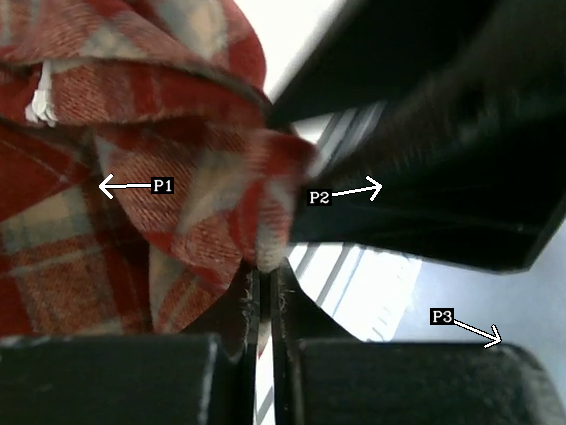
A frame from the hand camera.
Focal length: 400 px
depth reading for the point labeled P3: 45.7 cm
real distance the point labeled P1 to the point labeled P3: 44.9 cm
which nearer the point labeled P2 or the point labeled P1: the point labeled P2
